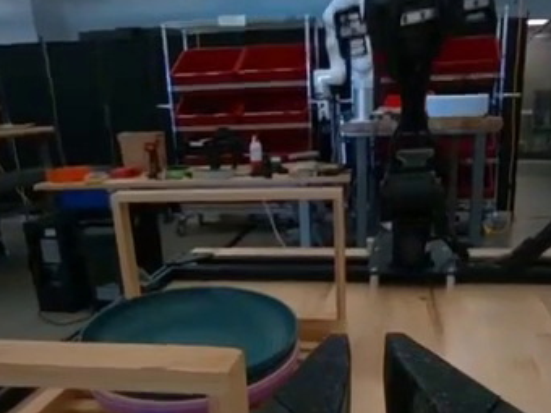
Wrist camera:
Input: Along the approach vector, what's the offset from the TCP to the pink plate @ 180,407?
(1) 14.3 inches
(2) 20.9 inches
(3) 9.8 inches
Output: (3) 9.8 inches
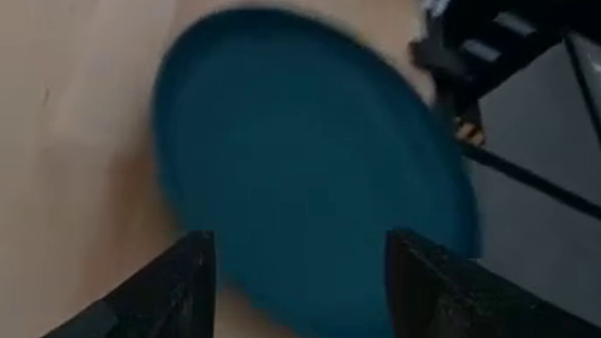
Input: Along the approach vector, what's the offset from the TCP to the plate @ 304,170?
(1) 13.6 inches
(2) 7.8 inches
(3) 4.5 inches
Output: (2) 7.8 inches
